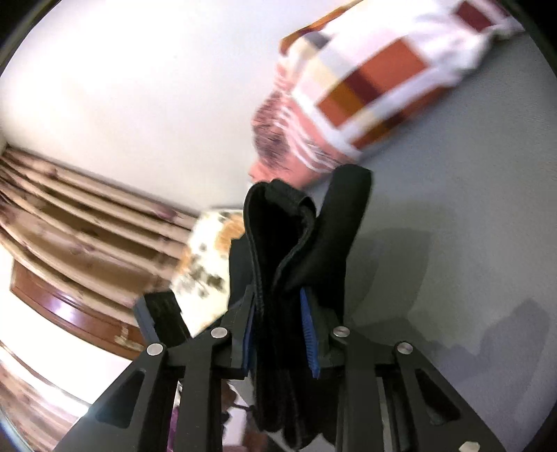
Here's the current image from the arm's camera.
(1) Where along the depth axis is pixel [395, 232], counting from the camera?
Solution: 22.0cm
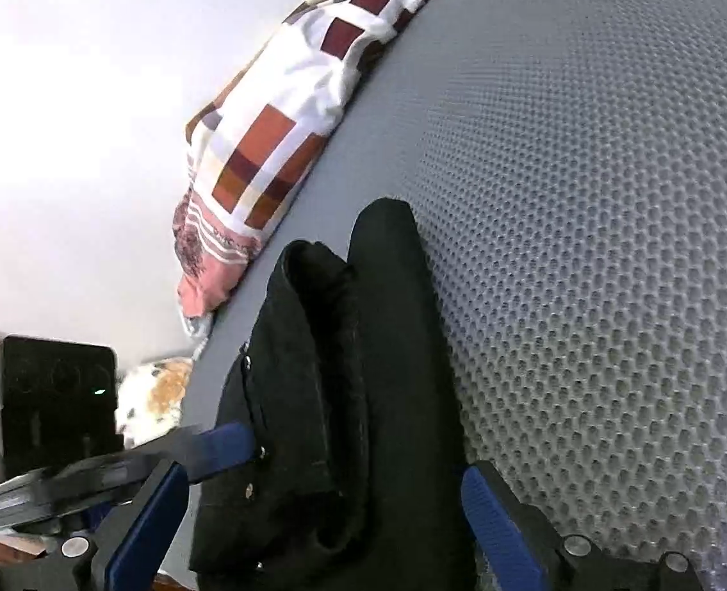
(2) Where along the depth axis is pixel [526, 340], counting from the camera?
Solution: 13.6cm
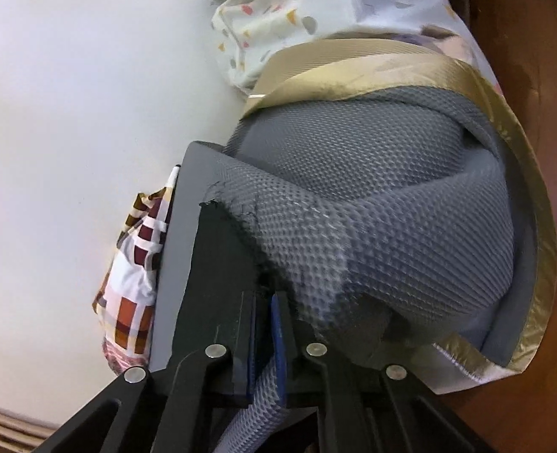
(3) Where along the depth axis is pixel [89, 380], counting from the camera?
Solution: 78.9cm
